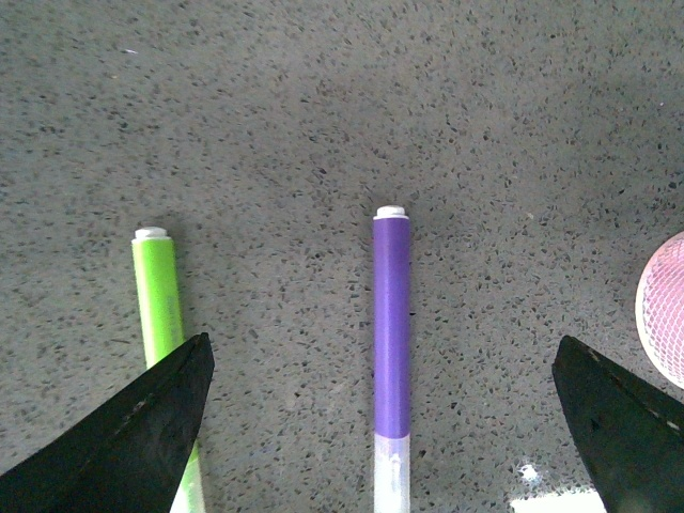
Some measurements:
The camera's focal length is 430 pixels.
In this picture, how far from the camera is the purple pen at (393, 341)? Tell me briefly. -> 0.180 m.
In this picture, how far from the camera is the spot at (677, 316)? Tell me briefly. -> 0.178 m.
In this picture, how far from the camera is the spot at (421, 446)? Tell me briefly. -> 0.190 m.
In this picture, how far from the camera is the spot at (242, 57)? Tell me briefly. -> 0.194 m.
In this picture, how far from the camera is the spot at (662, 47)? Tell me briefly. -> 0.208 m.
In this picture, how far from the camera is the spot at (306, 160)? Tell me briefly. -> 0.193 m.
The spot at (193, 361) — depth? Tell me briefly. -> Somewhere near 0.088 m.
